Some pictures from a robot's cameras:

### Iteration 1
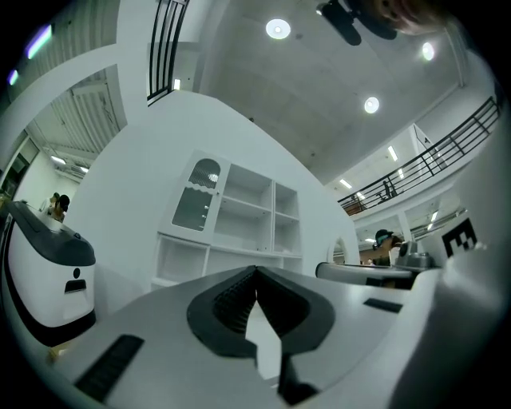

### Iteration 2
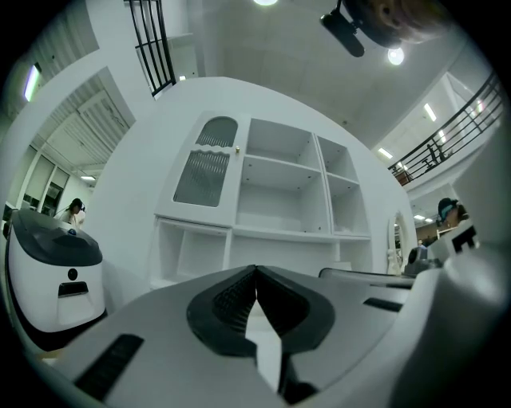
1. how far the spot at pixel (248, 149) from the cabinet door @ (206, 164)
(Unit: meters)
about 0.458 m
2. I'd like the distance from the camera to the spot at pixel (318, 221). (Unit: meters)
about 0.531 m
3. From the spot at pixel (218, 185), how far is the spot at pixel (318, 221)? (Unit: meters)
about 0.472 m
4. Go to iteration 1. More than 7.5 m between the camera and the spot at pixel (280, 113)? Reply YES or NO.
NO
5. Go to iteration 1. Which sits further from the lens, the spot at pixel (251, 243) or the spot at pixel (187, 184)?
the spot at pixel (251, 243)
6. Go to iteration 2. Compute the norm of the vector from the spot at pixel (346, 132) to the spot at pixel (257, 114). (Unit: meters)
about 1.268 m
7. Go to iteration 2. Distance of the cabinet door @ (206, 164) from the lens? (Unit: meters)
about 0.468 m
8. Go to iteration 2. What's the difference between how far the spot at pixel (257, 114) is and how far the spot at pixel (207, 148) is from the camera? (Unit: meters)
about 0.570 m
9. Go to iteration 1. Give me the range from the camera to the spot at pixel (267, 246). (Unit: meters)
about 0.820 m
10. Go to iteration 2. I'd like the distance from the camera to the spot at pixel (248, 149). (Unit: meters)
about 0.827 m
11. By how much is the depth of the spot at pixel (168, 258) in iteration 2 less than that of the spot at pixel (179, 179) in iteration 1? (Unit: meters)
0.251 m
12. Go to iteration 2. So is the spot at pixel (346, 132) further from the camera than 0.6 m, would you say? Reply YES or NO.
YES
